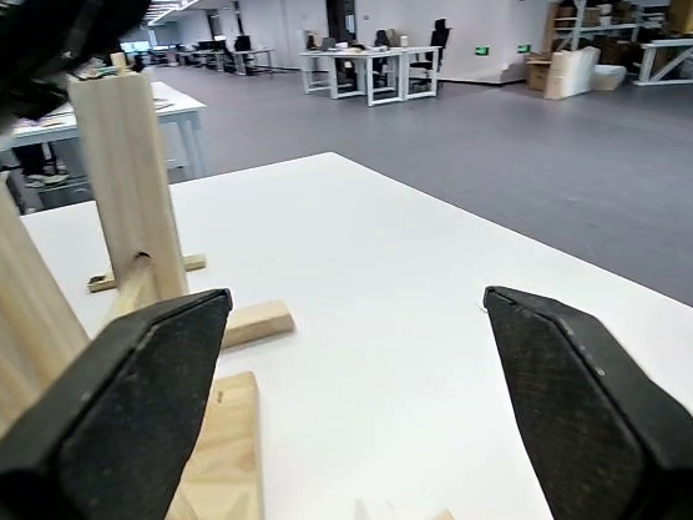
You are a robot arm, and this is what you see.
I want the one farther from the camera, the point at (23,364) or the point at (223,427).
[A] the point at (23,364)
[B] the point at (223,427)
[B]
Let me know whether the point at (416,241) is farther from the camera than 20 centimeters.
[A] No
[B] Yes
[B]
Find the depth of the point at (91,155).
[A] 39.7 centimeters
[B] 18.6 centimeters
[B]
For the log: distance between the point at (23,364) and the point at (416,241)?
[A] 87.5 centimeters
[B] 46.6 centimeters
[B]
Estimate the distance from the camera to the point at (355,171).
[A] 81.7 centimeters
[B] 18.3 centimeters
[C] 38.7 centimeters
[A]
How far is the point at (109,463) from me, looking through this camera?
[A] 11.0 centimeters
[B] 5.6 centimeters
[B]
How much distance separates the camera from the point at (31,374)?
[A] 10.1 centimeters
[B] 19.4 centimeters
[A]
